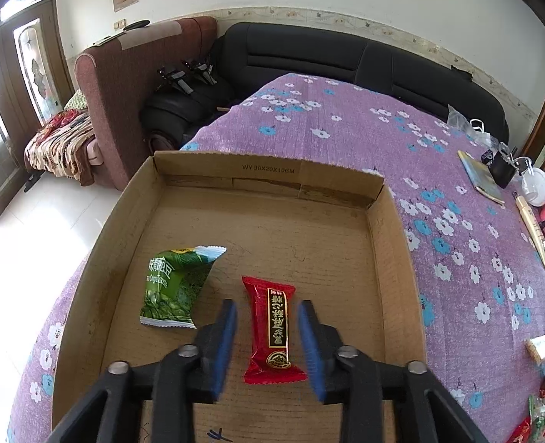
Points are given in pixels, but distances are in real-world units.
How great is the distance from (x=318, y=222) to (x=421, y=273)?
0.103 meters

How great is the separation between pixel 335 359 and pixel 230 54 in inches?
59.61

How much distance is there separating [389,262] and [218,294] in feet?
0.410

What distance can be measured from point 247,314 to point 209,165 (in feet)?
0.399

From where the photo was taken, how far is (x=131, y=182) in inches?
6.13

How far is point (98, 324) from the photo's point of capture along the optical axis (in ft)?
0.370

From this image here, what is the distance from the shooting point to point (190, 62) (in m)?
1.018

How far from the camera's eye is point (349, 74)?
1.048 meters

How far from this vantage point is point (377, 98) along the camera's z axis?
423mm

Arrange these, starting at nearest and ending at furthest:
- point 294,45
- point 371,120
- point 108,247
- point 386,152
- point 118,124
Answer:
1. point 108,247
2. point 386,152
3. point 371,120
4. point 118,124
5. point 294,45

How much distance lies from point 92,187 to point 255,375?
1.761 metres

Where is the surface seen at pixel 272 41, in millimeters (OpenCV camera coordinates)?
(10, -1028, 1055)

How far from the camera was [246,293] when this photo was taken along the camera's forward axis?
150 millimetres

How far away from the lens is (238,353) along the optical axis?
12.4 cm

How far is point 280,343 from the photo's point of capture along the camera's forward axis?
0.114 meters

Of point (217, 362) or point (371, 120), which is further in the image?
point (371, 120)

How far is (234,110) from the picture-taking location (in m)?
0.320

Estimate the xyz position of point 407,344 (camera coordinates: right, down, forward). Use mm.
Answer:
(85, 74, 114)

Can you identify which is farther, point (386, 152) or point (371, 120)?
point (371, 120)

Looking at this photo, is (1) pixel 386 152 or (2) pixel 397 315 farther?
(1) pixel 386 152

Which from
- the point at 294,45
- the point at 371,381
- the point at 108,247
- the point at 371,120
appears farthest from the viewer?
the point at 294,45

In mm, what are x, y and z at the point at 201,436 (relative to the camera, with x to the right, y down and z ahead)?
(-40, 121, 87)

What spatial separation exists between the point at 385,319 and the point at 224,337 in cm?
11.9
